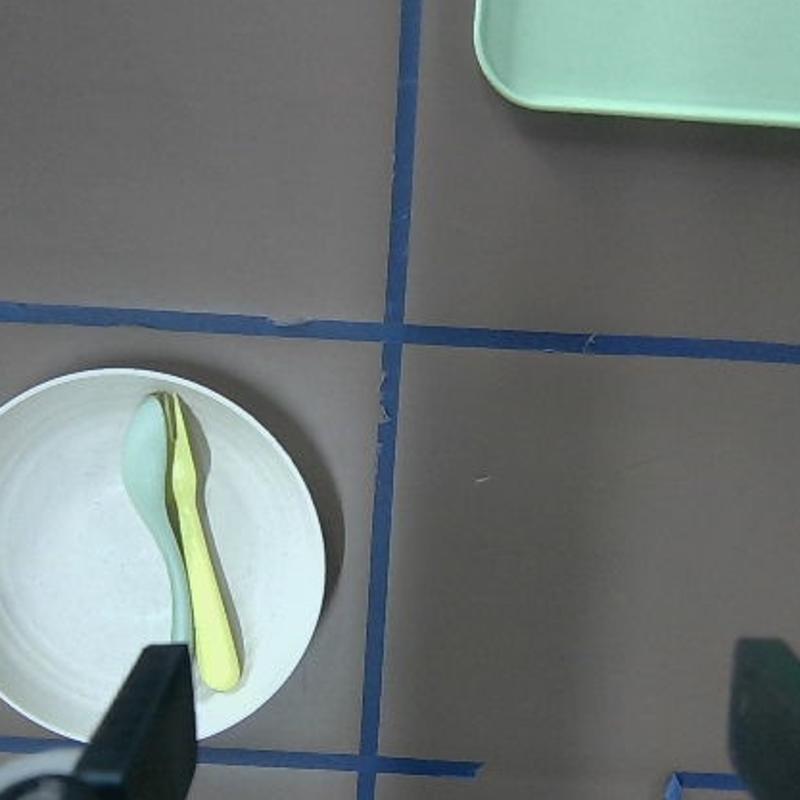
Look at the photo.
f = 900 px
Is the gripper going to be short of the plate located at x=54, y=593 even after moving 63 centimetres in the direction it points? no
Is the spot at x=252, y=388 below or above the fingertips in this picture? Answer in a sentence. In the picture, the spot at x=252, y=388 is above the fingertips.
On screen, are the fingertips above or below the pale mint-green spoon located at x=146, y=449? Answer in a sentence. The fingertips appear below the pale mint-green spoon located at x=146, y=449 in the image.
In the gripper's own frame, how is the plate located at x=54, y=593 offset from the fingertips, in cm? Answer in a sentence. Move 20.3 centimetres to the left, 10.6 centimetres down and 30.6 centimetres forward.
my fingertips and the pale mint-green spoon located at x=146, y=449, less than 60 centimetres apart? yes
